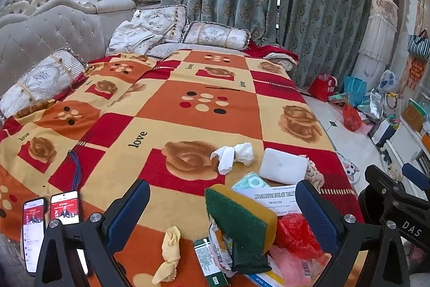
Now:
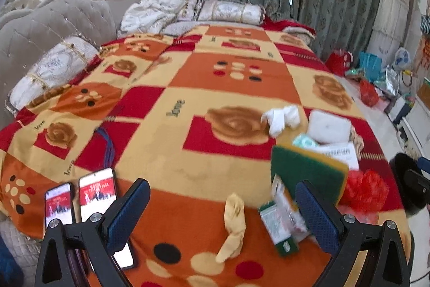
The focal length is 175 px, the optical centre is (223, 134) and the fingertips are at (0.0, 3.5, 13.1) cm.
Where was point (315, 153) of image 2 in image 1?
[246, 199]
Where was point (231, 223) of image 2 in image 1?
[166, 252]
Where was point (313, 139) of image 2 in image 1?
[263, 178]
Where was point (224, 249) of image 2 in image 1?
[158, 273]
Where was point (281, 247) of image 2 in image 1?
[211, 280]
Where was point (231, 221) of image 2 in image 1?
[166, 250]
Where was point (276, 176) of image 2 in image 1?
[210, 216]
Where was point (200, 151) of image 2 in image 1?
[152, 183]
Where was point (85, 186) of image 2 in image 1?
[55, 203]
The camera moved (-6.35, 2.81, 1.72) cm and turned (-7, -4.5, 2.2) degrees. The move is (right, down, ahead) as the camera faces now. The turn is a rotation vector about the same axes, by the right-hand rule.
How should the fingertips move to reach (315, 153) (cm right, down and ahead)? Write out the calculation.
Match in image 1: (246, 199)
Lens distortion: too large to triangulate
Depth by eye ≈ 17.9 cm
Right of the camera ≈ 10.6 cm
Down from the camera ≈ 2.3 cm
From the fingertips = (right, down, depth) − fingertips = (10.6, 2.3, 17.9) − (0.0, 3.5, 13.1) = (10.6, -1.2, 4.8) cm
Between the fingers? no
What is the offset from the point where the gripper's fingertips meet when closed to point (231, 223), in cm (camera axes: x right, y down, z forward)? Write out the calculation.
Match in image 1: (166, 252)
Lens distortion: too large to triangulate
Depth by eye ≈ 18.8 cm
Right of the camera ≈ 1.0 cm
Down from the camera ≈ 10.6 cm
From the fingertips = (right, down, depth) − fingertips = (1.0, 10.6, 18.8) − (0.0, 3.5, 13.1) = (1.0, 7.1, 5.7) cm
Between the fingers? no
